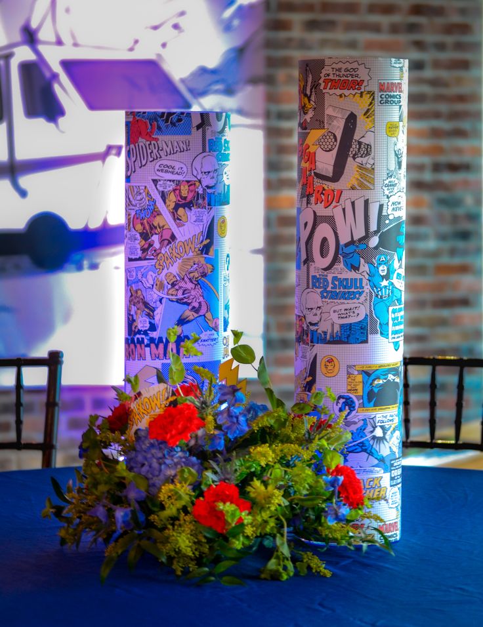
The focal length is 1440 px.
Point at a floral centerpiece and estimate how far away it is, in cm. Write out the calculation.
Location: (216, 481)
Edges: (53, 479), (360, 484)
Apparent size = sqrt((360 - 53)^2 + (484 - 479)^2) = 307 px
Physical size: about 39.3 cm
Depth = focal length * physical size / apparent size = 1440 * 39.3 / 307 = 184.3 cm
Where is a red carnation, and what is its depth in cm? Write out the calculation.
Location: (210, 508)
Edges: (196, 519), (239, 493)
Apparent size = sqrt((239 - 196)^2 + (519 - 493)^2) = 50 px
Physical size: about 6.2 cm
Depth = focal length * physical size / apparent size = 1440 * 6.2 / 50 = 178.6 cm
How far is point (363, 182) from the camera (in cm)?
191.5
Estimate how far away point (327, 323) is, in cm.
193.4
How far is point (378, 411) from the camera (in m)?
1.941
